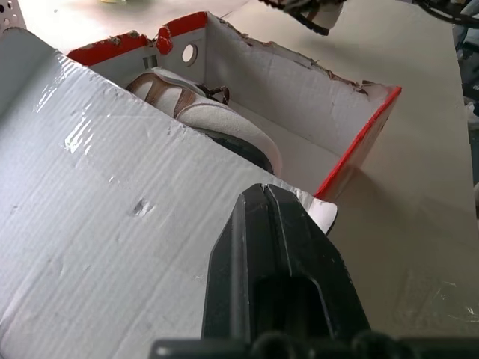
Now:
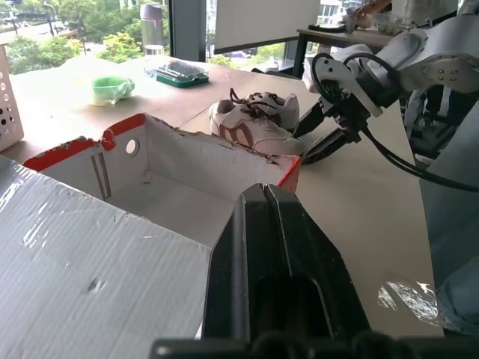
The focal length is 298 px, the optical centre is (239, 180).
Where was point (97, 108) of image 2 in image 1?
[106, 5]
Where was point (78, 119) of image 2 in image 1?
[86, 16]
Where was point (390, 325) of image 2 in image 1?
[423, 246]
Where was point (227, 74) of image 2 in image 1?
out of view
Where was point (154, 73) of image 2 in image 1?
out of view
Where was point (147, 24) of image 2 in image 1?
out of view
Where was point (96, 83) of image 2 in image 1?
out of view
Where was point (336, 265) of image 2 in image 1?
on the gripper
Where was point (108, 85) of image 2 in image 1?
out of view
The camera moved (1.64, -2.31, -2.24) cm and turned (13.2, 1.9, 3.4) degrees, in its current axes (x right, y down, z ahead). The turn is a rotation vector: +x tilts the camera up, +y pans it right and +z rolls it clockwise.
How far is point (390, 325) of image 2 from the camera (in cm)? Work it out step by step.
Match in image 1: (423, 246)
Lens distortion: small
With the camera's turn undone = (423, 246) rotated by (-13.2, -1.9, -3.4) degrees = (429, 309)
Shift in x = 429 - 390 = 39 px
Pixels from centre = 429 - 239 = 190 px
Depth = (focal length * move right - pixels from centre * move ahead) / shift = (298 * 1.64 - 190 * (-2.24)) / 39 = (488.72 - (-425.6)) / 39 = 914.32 / 39 = 23.4 cm
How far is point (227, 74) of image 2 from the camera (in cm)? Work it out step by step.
Match in image 1: out of view, so can't triangulate
Depth by eye ≈ 79.4 cm
